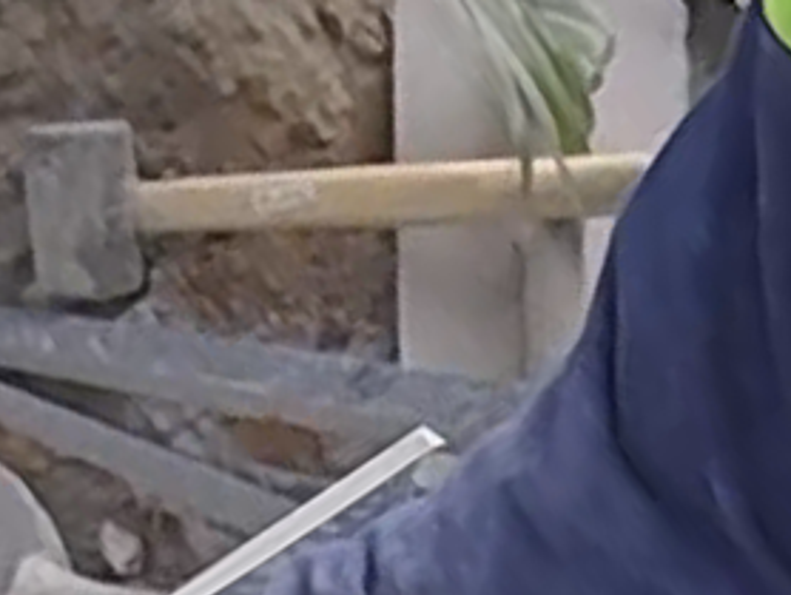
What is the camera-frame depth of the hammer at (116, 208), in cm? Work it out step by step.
Opposite edges: (25, 200), (624, 200)
Actual size across the line of sight: about 28.2 cm
Apparent size = 624 - 25 = 599 px
Focal length: about 1860 px
Distance = focal length * actual size / apparent size = 1860 * 28.2 / 599 = 87.6 cm
